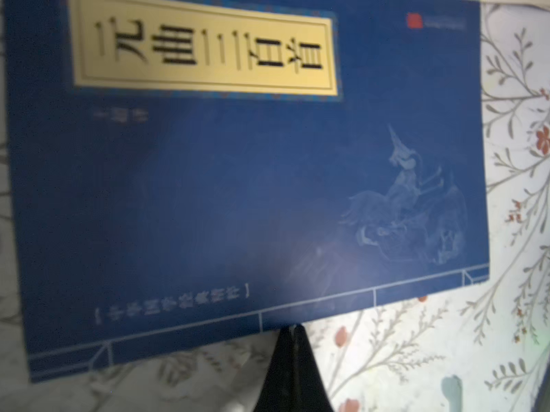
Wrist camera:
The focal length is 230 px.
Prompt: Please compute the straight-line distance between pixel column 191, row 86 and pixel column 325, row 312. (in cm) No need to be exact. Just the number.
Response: 10

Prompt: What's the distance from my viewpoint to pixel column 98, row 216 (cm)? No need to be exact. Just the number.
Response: 8

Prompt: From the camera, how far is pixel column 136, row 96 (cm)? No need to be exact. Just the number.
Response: 8

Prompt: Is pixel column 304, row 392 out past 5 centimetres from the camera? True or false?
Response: true

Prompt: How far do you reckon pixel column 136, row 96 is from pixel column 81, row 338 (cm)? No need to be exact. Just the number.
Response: 8

